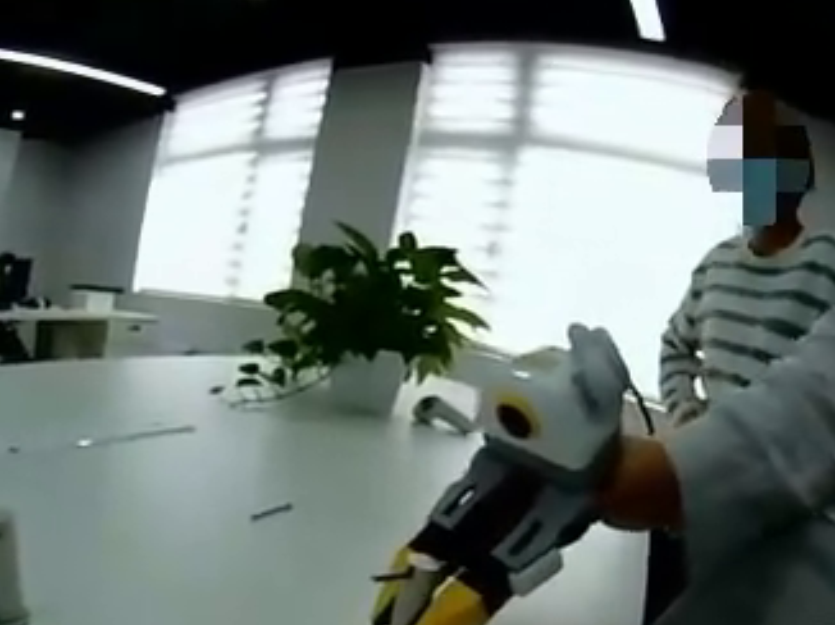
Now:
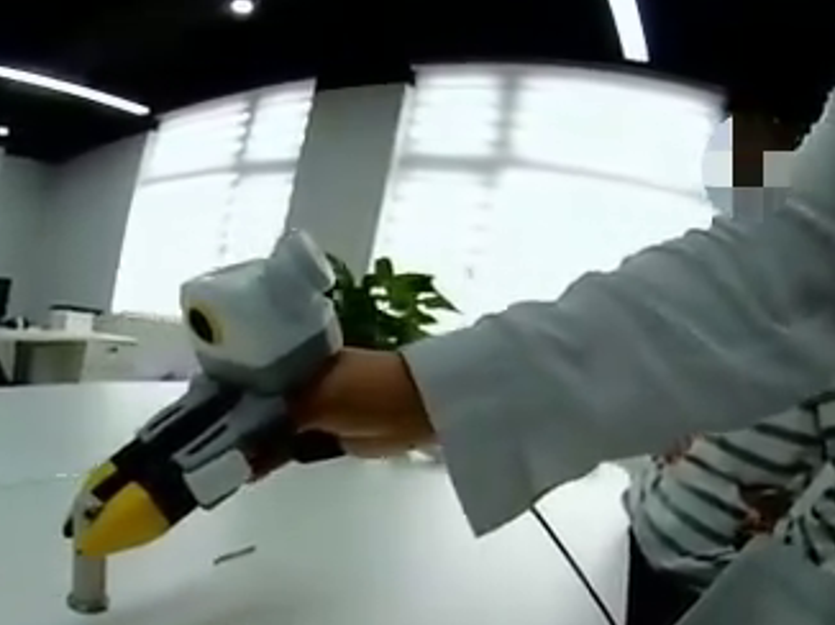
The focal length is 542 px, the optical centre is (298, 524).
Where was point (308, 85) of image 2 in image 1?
[325, 65]
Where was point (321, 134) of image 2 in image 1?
[339, 113]
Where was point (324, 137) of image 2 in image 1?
[341, 115]
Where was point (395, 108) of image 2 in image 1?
[413, 87]
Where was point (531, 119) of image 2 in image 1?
[548, 96]
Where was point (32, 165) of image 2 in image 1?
[48, 148]
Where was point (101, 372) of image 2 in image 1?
[124, 348]
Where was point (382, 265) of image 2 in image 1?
[406, 239]
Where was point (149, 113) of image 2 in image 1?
[166, 94]
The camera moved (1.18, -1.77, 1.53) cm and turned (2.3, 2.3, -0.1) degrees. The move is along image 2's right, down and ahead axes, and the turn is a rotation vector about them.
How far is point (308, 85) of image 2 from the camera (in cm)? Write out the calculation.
Same point in image 1: (325, 65)
Lens distortion: too large to triangulate
Depth by eye ≈ 276.8 cm
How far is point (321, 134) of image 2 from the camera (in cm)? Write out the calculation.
Same point in image 1: (339, 113)
Lens distortion: too large to triangulate
Depth by eye ≈ 269.3 cm
